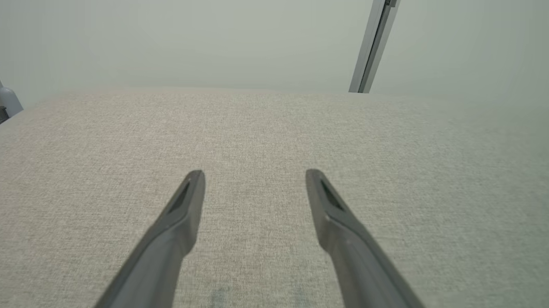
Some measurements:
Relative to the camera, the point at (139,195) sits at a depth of 203 millimetres.
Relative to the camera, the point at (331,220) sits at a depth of 79 millimetres.
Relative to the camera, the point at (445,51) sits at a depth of 643 millimetres.
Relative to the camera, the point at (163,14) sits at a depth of 519 millimetres.
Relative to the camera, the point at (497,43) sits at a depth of 633 millimetres.
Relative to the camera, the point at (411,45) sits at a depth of 633 millimetres.
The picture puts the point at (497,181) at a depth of 251 millimetres.
